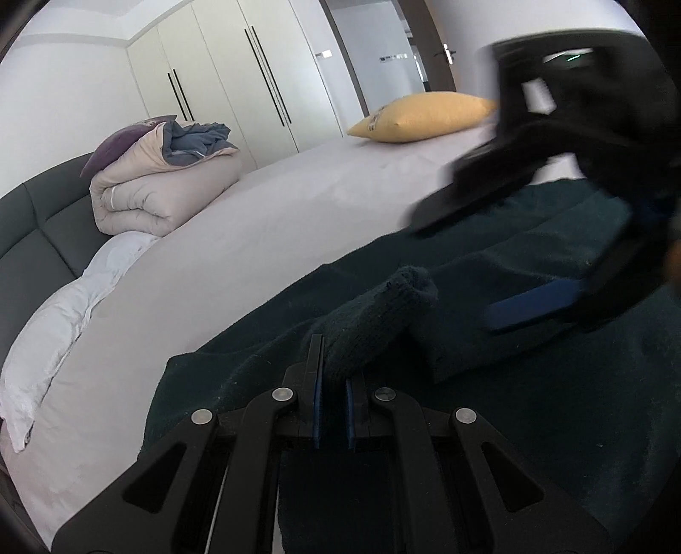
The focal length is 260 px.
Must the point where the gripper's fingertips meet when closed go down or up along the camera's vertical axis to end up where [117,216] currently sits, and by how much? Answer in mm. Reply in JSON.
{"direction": "up", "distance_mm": 336}

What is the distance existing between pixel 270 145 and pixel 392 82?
2.047 meters

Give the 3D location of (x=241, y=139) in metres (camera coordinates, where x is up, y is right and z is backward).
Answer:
(1.217, -0.801, -2.011)

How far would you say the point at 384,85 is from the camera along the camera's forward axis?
2.706m

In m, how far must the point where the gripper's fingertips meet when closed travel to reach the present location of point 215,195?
1.201

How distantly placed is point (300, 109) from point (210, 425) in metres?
2.389

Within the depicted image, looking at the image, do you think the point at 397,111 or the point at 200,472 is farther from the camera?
the point at 397,111

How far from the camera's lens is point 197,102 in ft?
5.785

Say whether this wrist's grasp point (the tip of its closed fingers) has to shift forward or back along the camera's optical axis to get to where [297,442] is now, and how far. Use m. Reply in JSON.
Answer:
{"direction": "back", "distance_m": 0.066}

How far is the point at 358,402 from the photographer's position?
0.076 meters

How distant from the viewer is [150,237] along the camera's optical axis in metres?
0.918

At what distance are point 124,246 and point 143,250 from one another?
0.414ft

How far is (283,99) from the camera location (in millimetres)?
1854

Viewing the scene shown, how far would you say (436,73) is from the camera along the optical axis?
1898mm

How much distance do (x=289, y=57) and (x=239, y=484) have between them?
8.237 feet

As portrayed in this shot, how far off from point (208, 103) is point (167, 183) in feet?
4.993

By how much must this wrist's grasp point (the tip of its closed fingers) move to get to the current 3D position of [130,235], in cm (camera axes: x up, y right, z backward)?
(22.1, -89.2, -77.8)

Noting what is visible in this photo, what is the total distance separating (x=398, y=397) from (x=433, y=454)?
0.025 metres

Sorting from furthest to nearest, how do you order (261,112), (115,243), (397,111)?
(261,112)
(115,243)
(397,111)

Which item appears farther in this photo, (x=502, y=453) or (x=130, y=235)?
(x=130, y=235)

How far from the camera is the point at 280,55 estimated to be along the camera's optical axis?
5.298ft

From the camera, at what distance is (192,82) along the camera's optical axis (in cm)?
164.0

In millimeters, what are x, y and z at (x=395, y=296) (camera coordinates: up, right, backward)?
(-7, 23, -93)

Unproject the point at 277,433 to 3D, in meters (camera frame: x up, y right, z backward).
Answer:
(-0.045, -0.016, -0.066)

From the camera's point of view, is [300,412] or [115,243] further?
[115,243]

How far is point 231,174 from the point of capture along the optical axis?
1.235 m

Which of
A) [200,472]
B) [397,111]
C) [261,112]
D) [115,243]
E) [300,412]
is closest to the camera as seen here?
[200,472]
